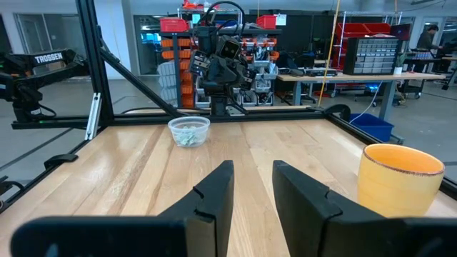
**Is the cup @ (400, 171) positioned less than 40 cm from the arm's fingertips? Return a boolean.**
True

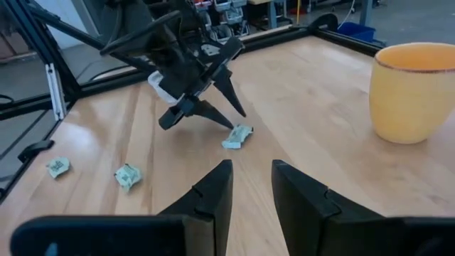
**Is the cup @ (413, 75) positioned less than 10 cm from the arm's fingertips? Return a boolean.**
False

